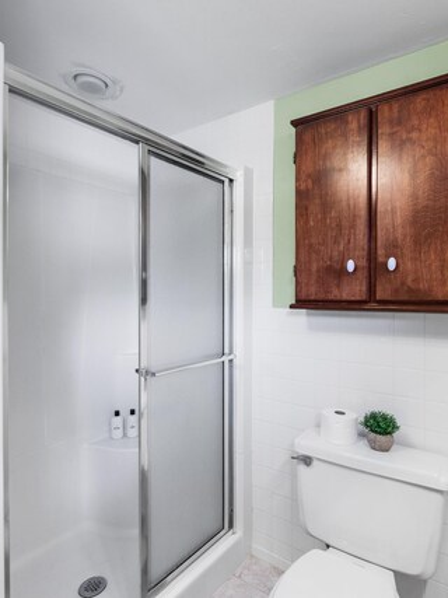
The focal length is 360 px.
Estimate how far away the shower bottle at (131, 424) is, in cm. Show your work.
Opposite edges: (132, 408), (131, 437)
Physical span ≈ 17.0 cm
Span in pixels = √((132 - 131)² + (437 - 408)²) = 29 px
Depth = focal length × physical span / span in pixels = 360 × 17.0 / 29 = 211.0 cm
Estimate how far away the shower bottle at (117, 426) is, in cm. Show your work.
Opposite edges: (117, 409), (116, 439)
Physical span ≈ 16.8 cm
Span in pixels = √((117 - 116)² + (439 - 409)²) = 30 px
Depth = focal length × physical span / span in pixels = 360 × 16.8 / 30 = 201.6 cm
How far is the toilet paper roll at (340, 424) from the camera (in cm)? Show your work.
Opposite edges: (318, 426), (357, 426)
Physical span ≈ 14.6 cm
Span in pixels = 357 - 318 = 39 px
Depth = focal length × physical span / span in pixels = 360 × 14.6 / 39 = 134.8 cm
